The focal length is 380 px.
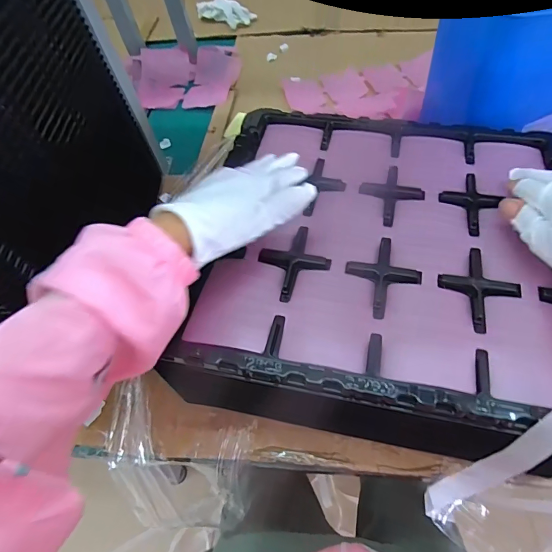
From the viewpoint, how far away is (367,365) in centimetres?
29.4

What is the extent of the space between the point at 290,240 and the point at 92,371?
0.20 m

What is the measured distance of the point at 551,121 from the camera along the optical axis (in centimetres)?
47.5

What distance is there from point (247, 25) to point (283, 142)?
24.70 inches

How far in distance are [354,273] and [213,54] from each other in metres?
0.67

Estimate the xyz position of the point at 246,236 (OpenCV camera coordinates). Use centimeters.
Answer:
(-2.3, -3.2, 31.2)

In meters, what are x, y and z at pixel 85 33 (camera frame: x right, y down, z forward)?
(-0.212, -0.271, 0.445)

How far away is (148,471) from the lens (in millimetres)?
387

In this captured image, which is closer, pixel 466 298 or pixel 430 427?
pixel 466 298

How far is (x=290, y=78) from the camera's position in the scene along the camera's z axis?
2.472 ft

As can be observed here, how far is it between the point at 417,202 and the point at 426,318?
0.14 metres

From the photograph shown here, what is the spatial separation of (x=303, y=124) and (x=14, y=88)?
11.42 inches

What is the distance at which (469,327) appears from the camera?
0.993ft

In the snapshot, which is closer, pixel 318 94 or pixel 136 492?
pixel 136 492

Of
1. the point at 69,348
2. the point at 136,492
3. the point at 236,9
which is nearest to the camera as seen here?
the point at 69,348

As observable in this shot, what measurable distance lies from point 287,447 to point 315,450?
0.094 ft

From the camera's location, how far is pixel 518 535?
0.46m

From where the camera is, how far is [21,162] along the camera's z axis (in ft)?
1.09

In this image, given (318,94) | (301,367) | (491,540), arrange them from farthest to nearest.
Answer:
1. (318,94)
2. (491,540)
3. (301,367)

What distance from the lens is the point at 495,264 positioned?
0.34 metres

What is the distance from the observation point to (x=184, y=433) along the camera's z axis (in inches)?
15.39

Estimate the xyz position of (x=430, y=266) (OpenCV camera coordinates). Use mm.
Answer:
(141, -9, 340)

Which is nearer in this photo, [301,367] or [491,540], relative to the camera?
[301,367]
